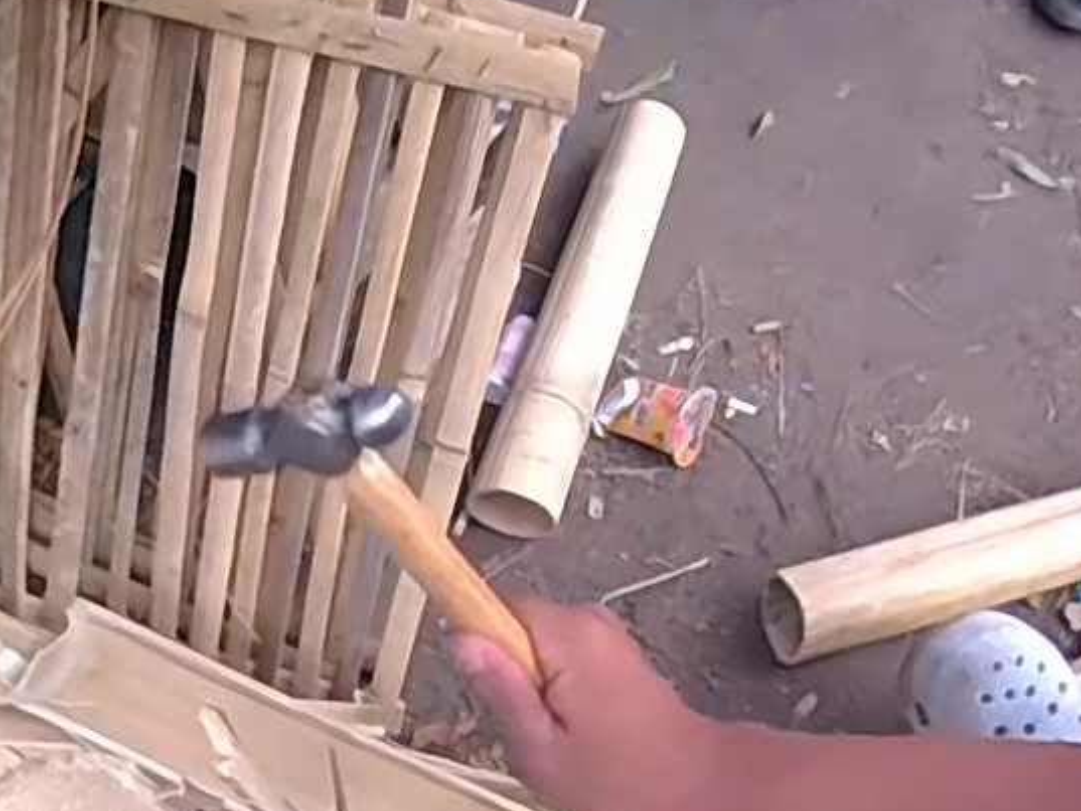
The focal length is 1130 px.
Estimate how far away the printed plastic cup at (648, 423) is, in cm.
99.5
